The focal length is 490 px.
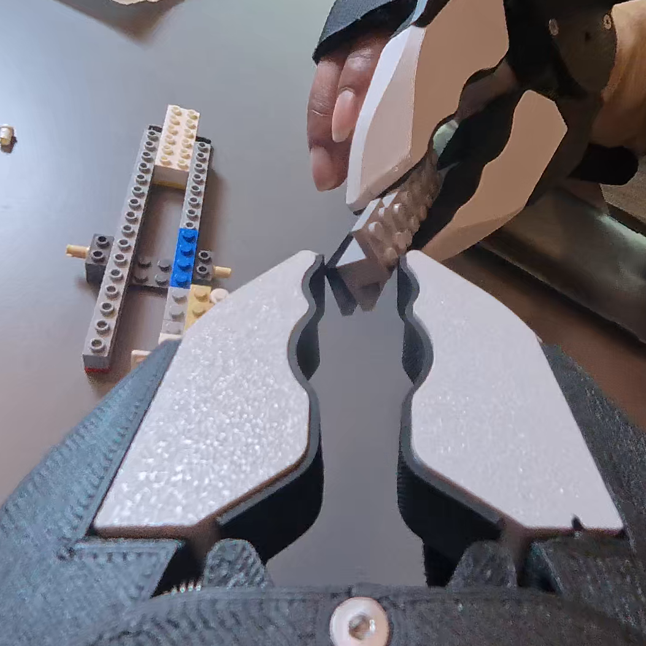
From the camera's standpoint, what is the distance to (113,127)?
26.4 centimetres

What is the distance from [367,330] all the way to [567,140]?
0.12m

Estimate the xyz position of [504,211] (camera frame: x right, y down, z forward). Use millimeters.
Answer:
(63, -38, 161)

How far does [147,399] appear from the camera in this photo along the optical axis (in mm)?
85

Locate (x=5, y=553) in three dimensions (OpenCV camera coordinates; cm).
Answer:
(-3.8, 2.7, 6.5)

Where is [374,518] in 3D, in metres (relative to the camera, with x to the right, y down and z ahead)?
(0.021, 0.074, 0.193)

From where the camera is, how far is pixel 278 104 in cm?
31.7

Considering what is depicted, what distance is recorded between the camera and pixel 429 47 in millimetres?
138

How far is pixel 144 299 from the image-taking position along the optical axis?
0.22 m

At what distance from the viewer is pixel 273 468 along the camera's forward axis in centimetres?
7.3

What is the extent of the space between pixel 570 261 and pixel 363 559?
221 mm

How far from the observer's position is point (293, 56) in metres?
0.35

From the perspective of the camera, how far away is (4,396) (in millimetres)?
181

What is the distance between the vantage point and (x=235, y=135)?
289mm
